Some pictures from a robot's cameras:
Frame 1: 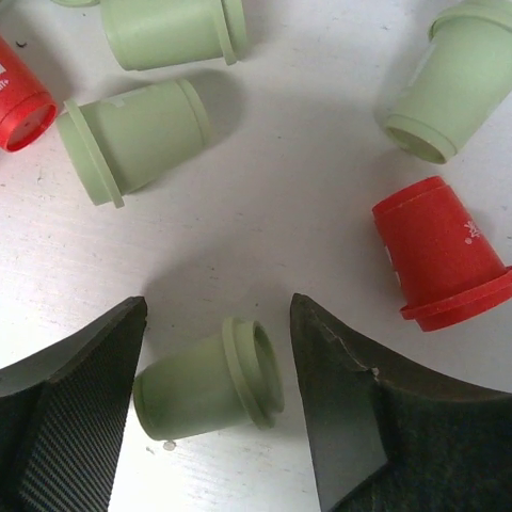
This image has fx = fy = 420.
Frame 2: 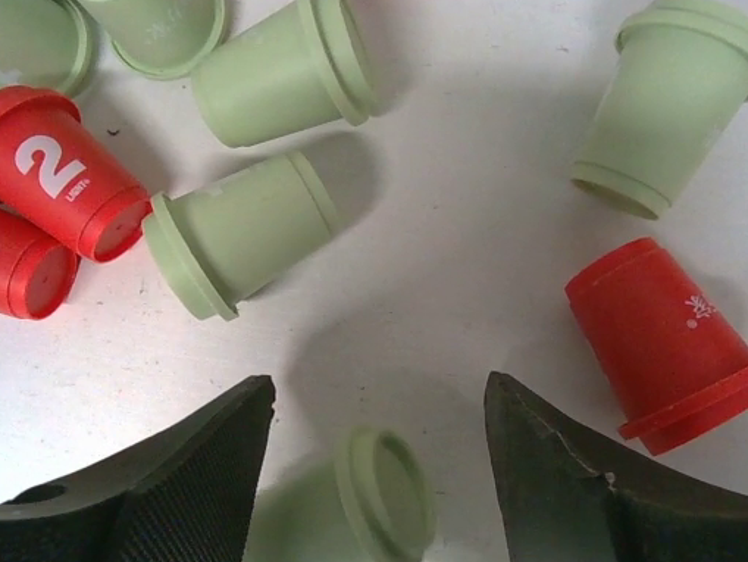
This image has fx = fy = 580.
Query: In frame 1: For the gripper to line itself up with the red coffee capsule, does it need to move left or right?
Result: Right.
